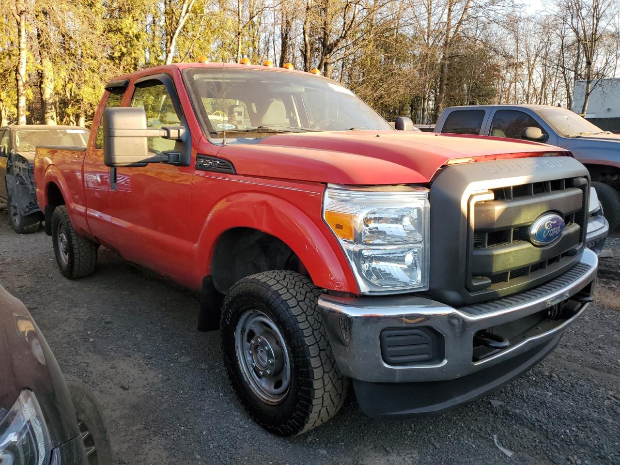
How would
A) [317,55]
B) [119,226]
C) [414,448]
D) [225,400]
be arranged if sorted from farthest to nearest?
[317,55], [119,226], [225,400], [414,448]

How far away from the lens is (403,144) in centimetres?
245

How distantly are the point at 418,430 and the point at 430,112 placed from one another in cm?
2759

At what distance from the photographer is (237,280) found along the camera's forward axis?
3096 mm

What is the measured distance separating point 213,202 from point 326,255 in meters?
0.99

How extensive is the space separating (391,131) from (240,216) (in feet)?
5.04

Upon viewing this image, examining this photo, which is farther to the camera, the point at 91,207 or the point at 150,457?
the point at 91,207

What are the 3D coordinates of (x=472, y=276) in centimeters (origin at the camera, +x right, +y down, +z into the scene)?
(71, 19, 213)

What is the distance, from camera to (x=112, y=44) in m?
15.2

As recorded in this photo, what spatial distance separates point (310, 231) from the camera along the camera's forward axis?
2.19m

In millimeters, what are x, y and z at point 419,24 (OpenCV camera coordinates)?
(4224, -8046, 18844)

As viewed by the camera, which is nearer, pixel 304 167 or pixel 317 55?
pixel 304 167

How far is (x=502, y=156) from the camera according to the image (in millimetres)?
2404

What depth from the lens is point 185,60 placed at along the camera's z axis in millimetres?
16922

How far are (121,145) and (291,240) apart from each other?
3.90ft

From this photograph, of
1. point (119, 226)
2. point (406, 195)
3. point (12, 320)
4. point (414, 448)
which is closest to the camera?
point (12, 320)

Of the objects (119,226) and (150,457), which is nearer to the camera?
(150,457)

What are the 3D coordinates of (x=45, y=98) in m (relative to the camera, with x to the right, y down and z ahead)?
(-8.23, -4.17, 15.16)

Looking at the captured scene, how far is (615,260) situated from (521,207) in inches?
168

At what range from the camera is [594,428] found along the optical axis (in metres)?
2.57

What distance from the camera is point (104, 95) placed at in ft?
14.7

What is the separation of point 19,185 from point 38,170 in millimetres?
2491

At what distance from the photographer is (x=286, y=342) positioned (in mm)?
2330
